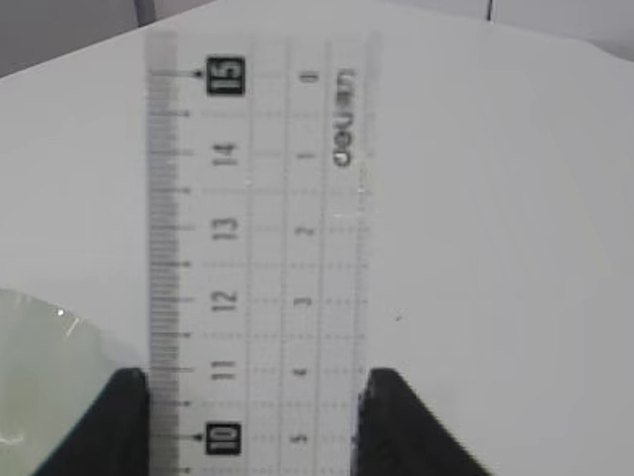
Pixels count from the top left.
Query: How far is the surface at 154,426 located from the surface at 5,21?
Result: ~101.2 cm
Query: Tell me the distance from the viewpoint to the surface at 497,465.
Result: ~35.7 cm
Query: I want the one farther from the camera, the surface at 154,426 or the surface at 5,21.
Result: the surface at 5,21
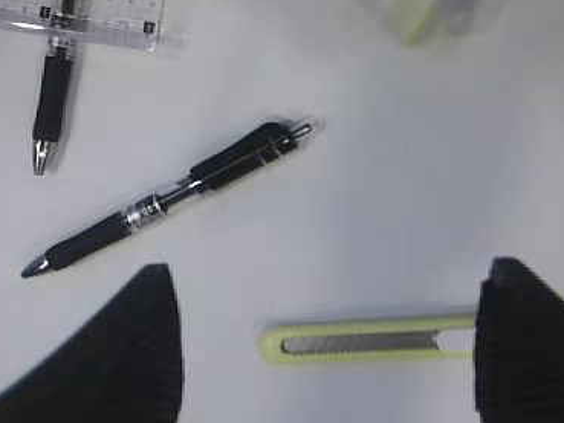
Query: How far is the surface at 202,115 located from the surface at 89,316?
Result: ~10.5 cm
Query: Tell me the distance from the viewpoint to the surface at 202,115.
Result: ~33.7 cm
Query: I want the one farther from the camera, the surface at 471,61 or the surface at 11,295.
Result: the surface at 11,295
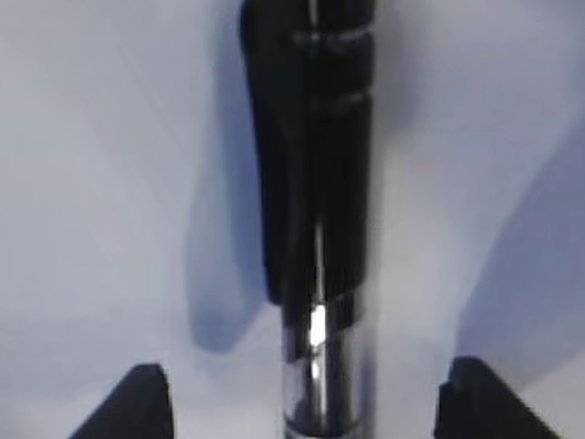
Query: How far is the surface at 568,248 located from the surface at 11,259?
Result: ~8.1 cm
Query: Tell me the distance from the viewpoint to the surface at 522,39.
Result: ~10.0 cm
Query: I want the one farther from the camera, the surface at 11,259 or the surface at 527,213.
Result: the surface at 11,259
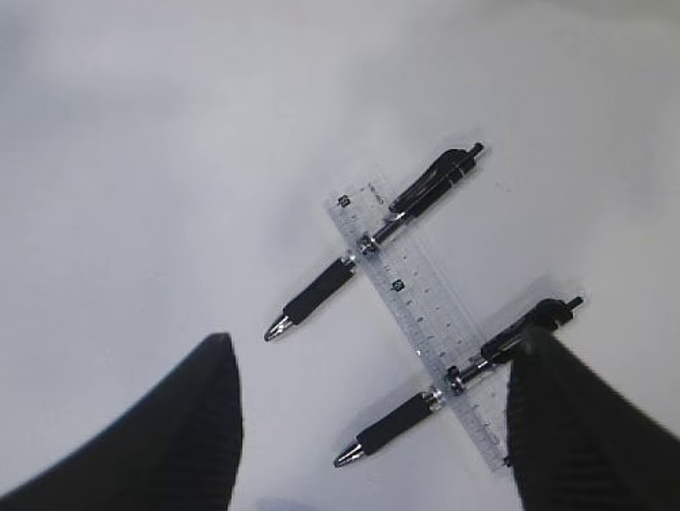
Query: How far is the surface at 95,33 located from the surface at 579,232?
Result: ~27.3 cm
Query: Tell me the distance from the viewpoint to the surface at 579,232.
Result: ~34.0 cm
